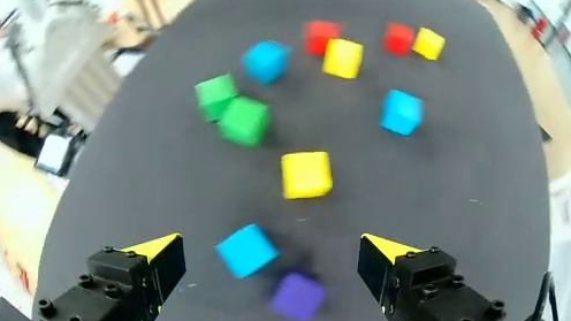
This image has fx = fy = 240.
Is it untrue that the green cube at <215, 92> is not right of the yellow cube at <307, 173>?
no
After mirroring the image left-to-right, would the green cube at <215, 92> sit to the left or right of the yellow cube at <307, 173>?
right
